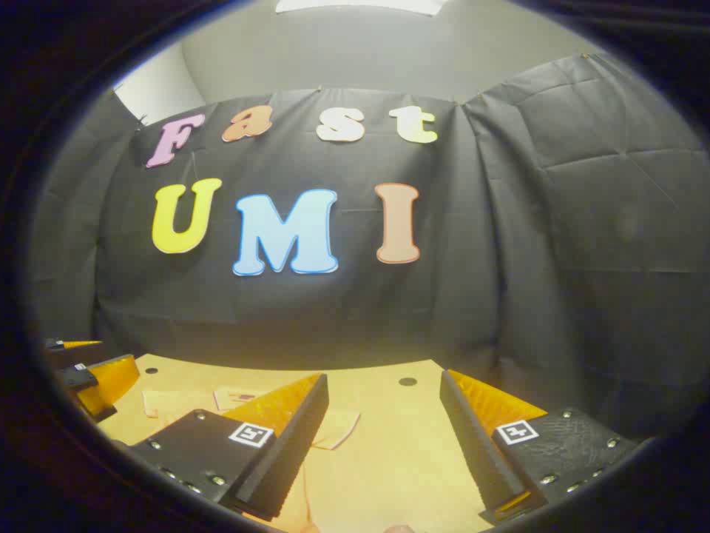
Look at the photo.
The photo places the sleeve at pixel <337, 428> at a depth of thirty-eight centimetres.
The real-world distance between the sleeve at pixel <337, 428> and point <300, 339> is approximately thirty-six centimetres.
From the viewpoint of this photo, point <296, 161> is seventy-eight centimetres away.
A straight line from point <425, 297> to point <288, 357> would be fifty-one centimetres long.
